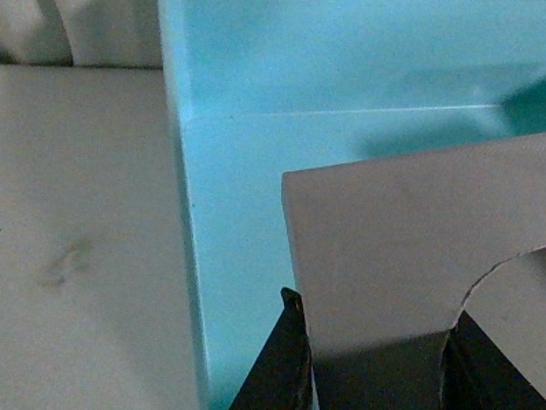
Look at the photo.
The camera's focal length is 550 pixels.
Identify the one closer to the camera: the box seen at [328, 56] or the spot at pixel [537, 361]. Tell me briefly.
The spot at pixel [537, 361], by the look of it.

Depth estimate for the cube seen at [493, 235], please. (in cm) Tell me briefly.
It's 8.8cm away.

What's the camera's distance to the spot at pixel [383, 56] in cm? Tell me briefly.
31.8cm from the camera.

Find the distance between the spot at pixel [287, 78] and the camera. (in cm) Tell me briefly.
About 32.1cm.

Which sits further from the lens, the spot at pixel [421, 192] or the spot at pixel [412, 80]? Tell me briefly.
That's the spot at pixel [412, 80].

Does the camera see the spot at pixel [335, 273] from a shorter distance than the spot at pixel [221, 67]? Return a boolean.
true

